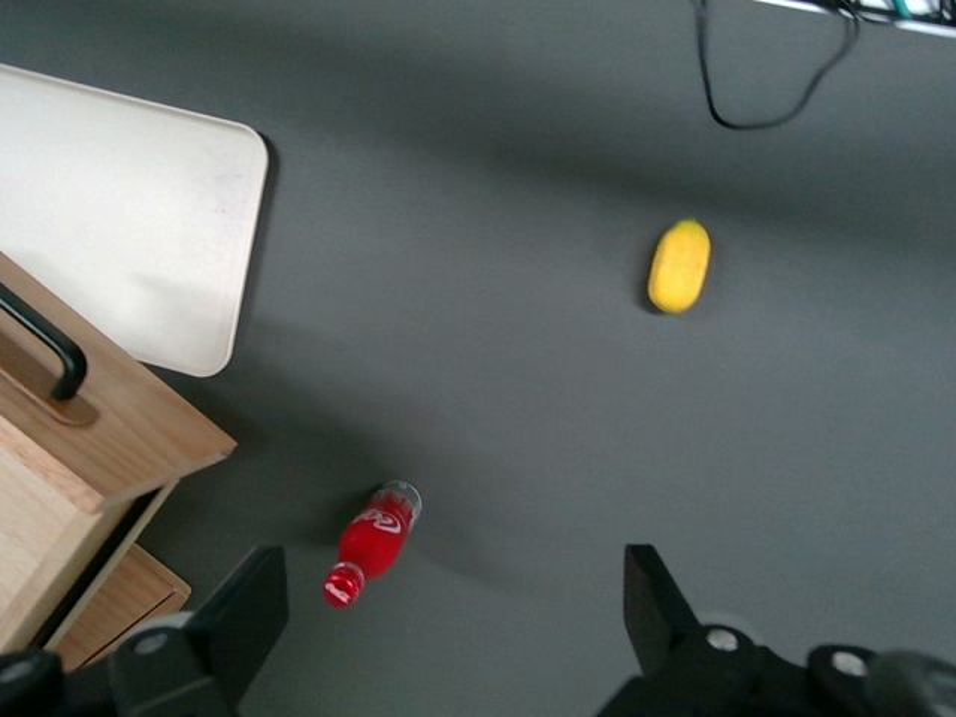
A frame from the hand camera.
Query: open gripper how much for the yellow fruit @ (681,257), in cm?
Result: 4.8
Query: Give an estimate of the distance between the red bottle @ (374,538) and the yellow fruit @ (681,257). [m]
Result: 0.375
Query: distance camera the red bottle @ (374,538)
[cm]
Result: 50.3
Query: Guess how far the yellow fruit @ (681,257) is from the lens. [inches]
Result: 20.8
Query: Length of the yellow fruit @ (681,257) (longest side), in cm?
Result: 8.9
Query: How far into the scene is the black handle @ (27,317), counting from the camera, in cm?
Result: 35.0
